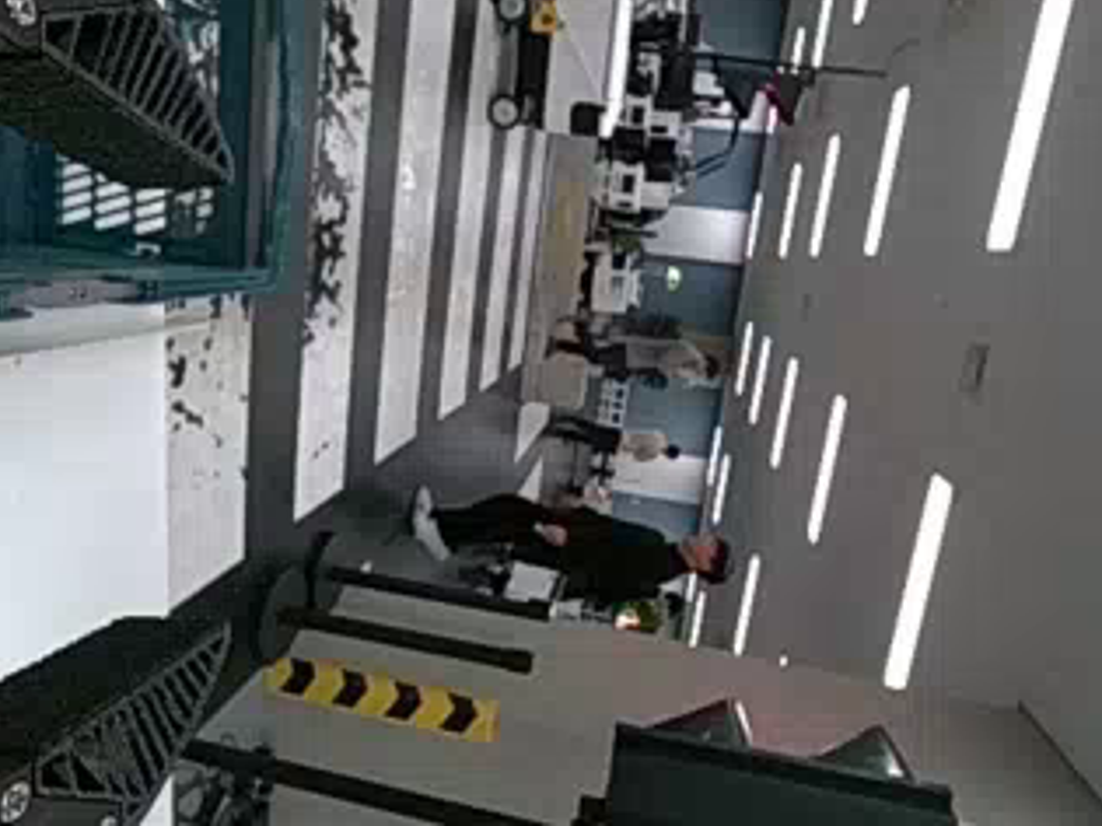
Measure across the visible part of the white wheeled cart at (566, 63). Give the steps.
Real size ≈ 62.7 cm
Endpoints: (516, 63), (627, 63)
Size in the image = 627 - 516 = 111 px
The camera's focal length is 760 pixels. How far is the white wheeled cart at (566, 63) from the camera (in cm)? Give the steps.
Distance = focal length * real size / size in the image = 760 * 62.7 / 111 = 429.3 cm
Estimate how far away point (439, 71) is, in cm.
335.5
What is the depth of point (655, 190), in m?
9.65
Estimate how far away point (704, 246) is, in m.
12.79
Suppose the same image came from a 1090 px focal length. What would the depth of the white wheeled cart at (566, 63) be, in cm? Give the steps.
Distance = focal length * real size / size in the image = 1090 * 62.7 / 111 = 615.7 cm
